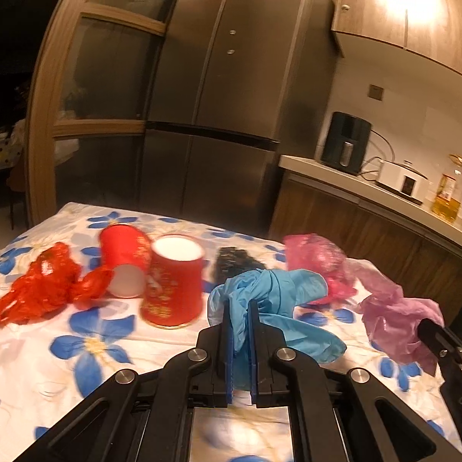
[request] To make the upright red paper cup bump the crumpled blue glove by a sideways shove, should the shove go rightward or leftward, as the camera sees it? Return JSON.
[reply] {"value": "rightward"}
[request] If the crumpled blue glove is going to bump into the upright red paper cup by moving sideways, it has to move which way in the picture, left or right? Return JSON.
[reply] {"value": "left"}
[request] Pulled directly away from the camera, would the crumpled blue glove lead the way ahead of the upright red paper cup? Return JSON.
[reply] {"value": "no"}
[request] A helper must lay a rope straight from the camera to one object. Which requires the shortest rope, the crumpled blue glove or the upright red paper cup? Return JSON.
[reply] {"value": "the crumpled blue glove"}
